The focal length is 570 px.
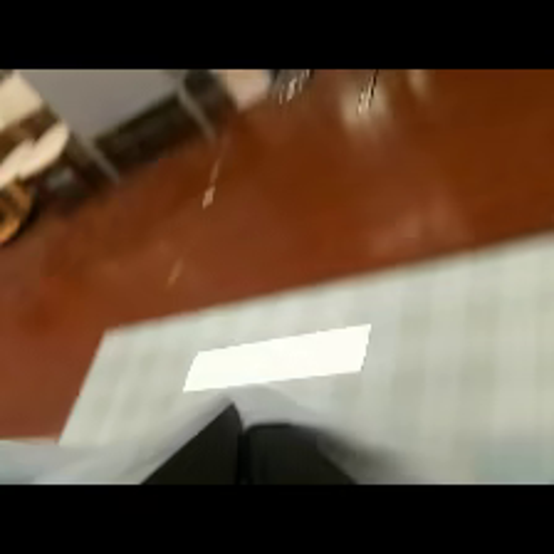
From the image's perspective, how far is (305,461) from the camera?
14.4cm

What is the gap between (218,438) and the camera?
16.0cm

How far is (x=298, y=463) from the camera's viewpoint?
0.142 m

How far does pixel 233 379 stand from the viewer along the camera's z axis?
820 mm

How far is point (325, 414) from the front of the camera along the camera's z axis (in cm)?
69.1

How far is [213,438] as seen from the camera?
160 mm

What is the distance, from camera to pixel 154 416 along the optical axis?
2.874 ft

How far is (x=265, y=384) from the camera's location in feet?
2.552

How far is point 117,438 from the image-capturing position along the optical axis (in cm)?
89.4
